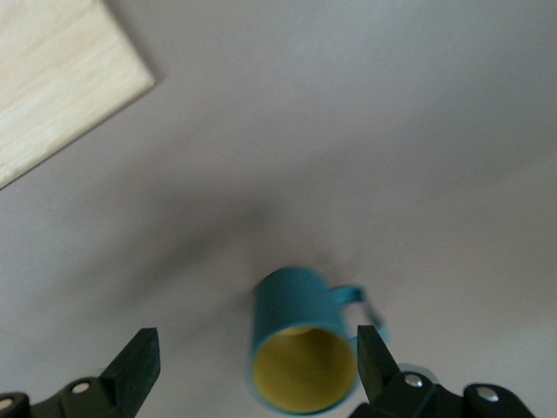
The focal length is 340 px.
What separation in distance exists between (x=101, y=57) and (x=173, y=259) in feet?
0.56

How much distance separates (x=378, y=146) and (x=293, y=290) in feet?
0.46

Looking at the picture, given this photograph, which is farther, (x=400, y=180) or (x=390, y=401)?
(x=400, y=180)

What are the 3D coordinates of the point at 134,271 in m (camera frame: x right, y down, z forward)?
(-0.133, 0.055, 0.305)

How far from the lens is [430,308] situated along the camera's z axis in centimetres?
32.8

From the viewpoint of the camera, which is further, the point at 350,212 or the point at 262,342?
the point at 350,212

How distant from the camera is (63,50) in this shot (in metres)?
0.24

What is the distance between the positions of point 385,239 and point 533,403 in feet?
0.85

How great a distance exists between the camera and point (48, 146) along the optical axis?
252mm

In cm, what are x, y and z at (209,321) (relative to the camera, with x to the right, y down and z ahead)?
(-6.9, 10.7, 32.4)

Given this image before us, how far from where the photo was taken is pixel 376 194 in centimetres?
29.8

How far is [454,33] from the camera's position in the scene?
265 mm

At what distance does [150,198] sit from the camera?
29.1 centimetres

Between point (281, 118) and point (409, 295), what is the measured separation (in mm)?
206

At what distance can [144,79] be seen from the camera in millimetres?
250

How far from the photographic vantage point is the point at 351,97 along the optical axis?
27.5 centimetres

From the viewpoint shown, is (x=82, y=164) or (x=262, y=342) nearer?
(x=262, y=342)
